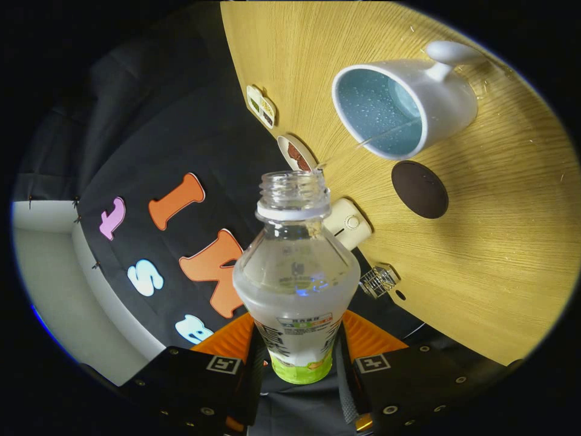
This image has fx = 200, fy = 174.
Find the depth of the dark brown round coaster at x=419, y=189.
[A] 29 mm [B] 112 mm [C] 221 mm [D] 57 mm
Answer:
C
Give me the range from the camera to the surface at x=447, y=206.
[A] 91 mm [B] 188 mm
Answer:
B
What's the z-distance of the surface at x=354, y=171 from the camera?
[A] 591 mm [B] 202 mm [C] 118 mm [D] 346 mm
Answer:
D
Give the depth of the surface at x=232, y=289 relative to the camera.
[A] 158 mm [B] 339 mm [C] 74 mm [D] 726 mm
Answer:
D
